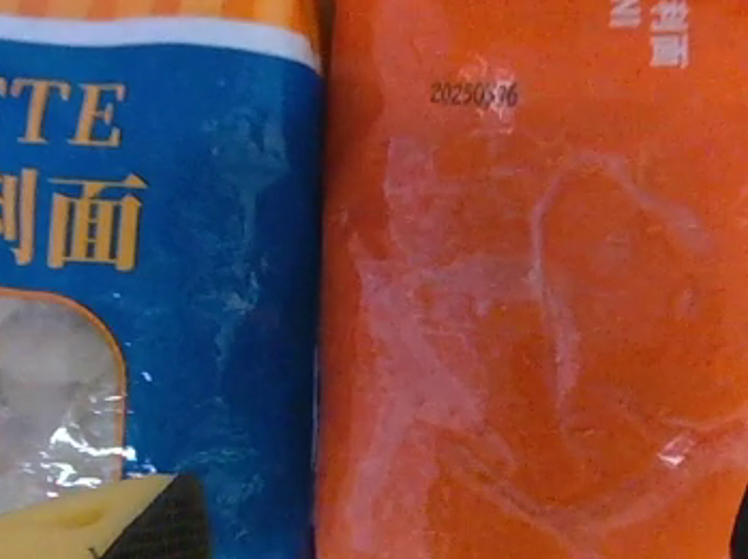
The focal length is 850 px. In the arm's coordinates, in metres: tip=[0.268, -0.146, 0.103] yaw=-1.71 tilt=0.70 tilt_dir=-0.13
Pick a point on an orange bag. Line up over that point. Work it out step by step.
Orange bag: pixel (734, 178)
Going straight down, the gripper lands at: (478, 438)
Offset right in the image ≈ 0.041 m
Offset up in the image ≈ 0.041 m
Image right, in the arm's axes = (cos(yaw), sin(yaw)) = (cos(-1.71), sin(-1.71)) = (-0.139, -0.990)
Image up, in the arm's axes = (-sin(yaw), cos(yaw)) = (0.990, -0.139)
Move = offset right × image right + offset up × image up = 0.041 × (-0.139, -0.990) + 0.041 × (0.990, -0.139) = (0.035, -0.046) m
Goal = tip + move = (0.268, -0.146) + (0.035, -0.046) = (0.303, -0.192) m
Length of the move = √(0.035² + (-0.046)²) = 0.058 m
Lined up before the move (within 0.02 m)? 0.058 ≥ 0.02, so no
